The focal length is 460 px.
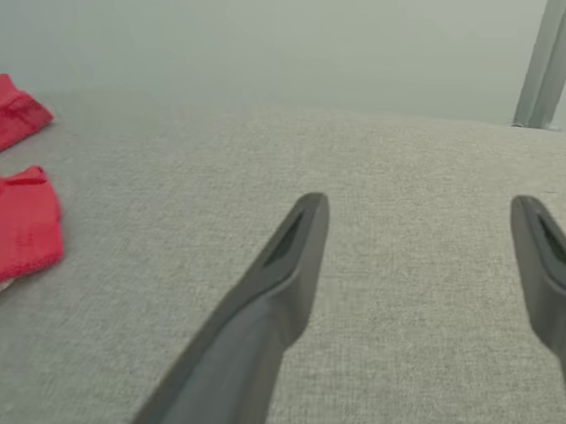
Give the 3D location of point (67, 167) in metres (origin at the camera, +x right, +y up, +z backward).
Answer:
(-0.143, 0.031, -0.351)

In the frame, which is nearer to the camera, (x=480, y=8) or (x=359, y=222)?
(x=359, y=222)

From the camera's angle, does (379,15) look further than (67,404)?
Yes

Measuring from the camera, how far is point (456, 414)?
0.621 ft

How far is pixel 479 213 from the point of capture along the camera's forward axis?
11.43 inches

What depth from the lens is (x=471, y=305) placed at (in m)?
0.231

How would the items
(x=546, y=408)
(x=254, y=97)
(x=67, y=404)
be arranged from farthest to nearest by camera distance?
(x=254, y=97) → (x=67, y=404) → (x=546, y=408)

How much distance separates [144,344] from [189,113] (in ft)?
0.801

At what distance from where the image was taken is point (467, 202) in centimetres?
30.1

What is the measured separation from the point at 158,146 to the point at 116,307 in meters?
0.159

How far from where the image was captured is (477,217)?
0.942 feet

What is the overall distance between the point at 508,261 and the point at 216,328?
0.744 ft

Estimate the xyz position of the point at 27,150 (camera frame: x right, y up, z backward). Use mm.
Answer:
(-181, 45, -376)

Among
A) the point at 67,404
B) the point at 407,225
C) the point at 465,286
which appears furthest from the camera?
the point at 407,225

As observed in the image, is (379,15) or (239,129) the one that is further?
(379,15)

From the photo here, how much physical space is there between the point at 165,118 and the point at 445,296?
0.283 m

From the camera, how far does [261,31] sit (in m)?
0.695

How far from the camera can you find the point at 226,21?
2.286ft

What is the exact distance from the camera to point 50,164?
1.172 feet

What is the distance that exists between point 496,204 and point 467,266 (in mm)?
73

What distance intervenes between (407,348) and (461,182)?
156mm

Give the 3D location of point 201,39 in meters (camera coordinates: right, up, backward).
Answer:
(-0.119, 0.260, -0.719)

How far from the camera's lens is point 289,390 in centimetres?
20.5
